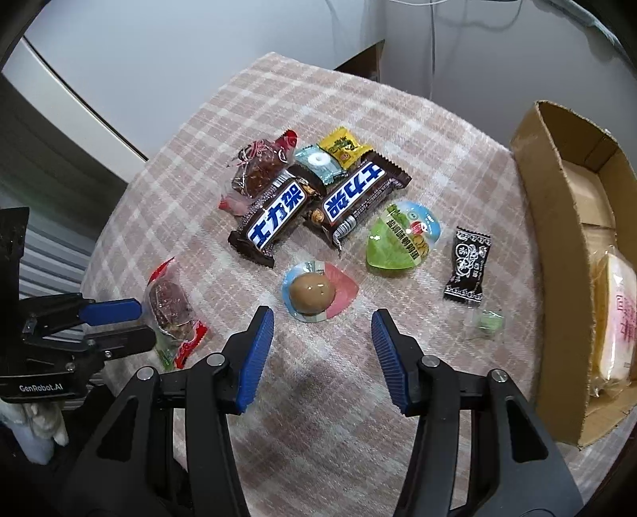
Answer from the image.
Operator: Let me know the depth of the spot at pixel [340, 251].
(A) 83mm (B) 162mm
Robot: B
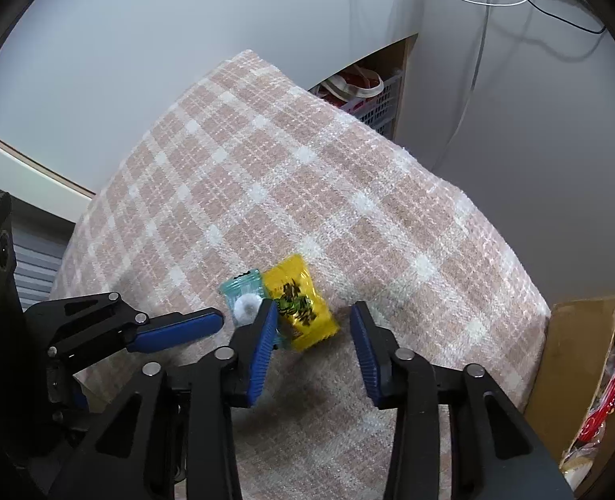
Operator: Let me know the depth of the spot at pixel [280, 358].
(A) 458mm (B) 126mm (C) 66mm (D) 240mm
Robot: B
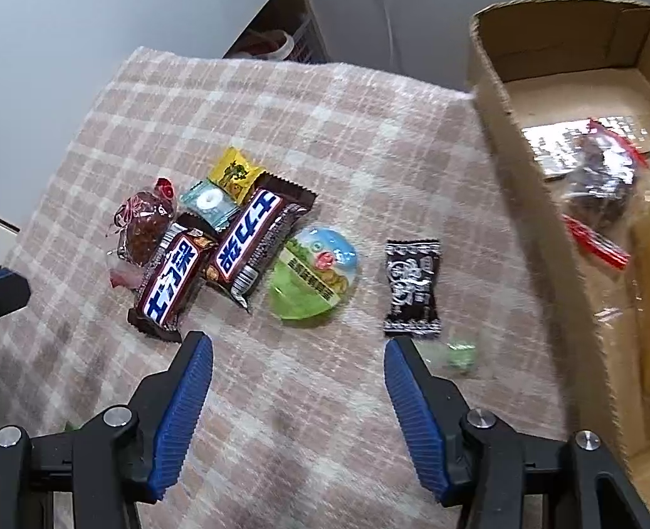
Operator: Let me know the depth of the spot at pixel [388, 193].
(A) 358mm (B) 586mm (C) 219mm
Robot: C
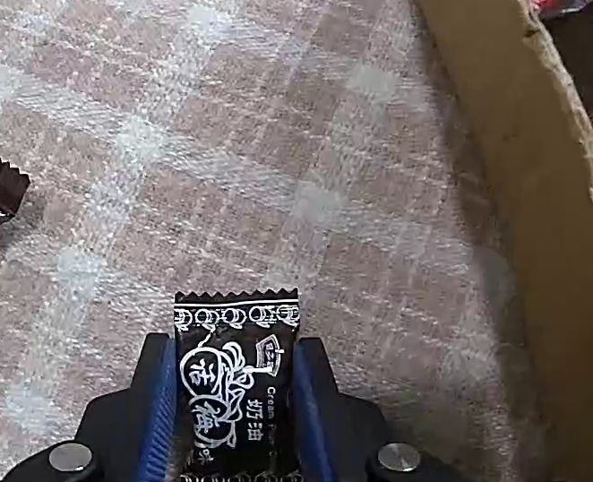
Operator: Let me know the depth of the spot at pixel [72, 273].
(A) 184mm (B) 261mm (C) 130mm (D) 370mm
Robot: C
